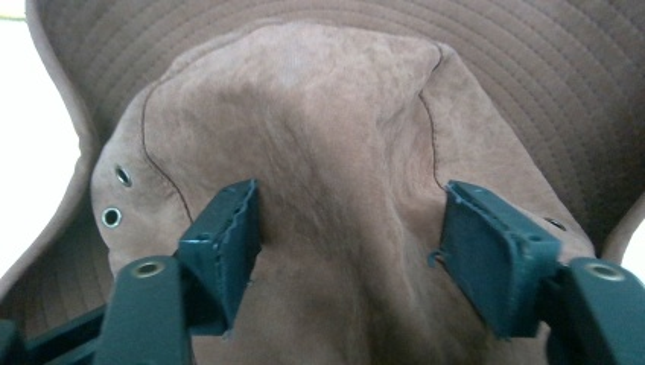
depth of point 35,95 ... 8 in
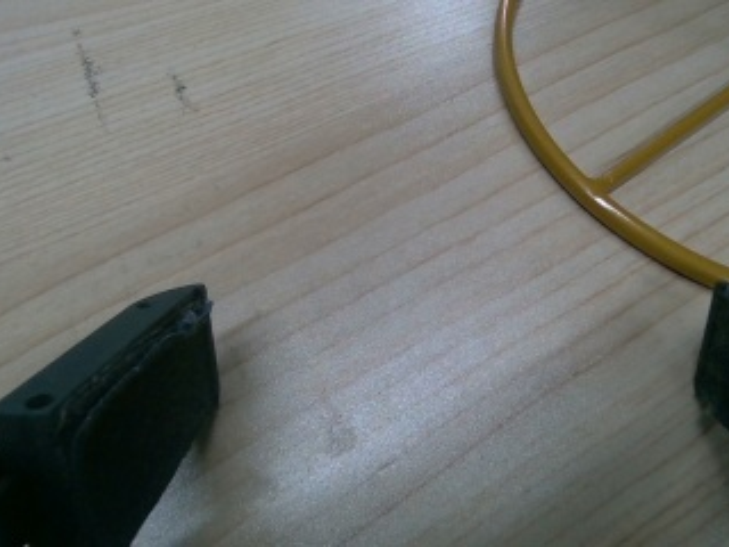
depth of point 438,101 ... 6 in
